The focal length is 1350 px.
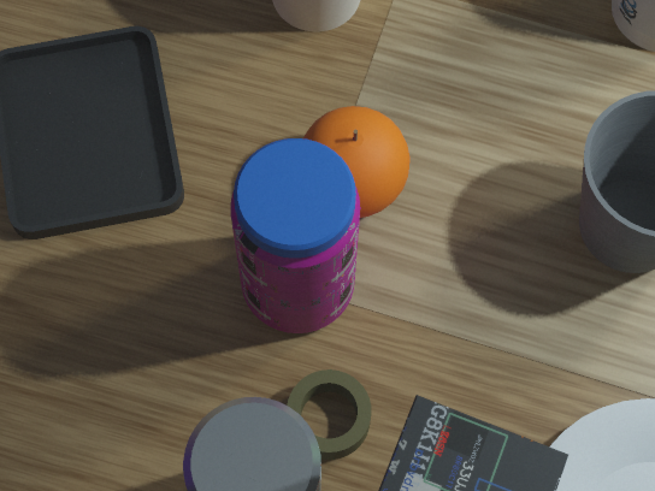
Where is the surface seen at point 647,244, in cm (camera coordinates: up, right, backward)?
(0.0, 17.5, -74.0)

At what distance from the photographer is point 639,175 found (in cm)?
82.0

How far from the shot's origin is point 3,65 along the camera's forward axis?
0.854m

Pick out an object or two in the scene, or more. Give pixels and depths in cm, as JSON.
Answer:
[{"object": "jar", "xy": [296, 234], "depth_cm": 67.1}, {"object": "tray", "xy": [84, 132], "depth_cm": 83.7}]

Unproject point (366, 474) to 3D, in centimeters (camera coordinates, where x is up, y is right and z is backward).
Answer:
(-12.9, 2.2, -76.3)

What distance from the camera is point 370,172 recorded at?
77.0cm

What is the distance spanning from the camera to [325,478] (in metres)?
0.762

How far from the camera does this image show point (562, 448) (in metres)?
0.754

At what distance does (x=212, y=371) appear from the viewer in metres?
0.784

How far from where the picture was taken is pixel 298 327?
777 millimetres

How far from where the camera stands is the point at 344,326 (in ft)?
2.608
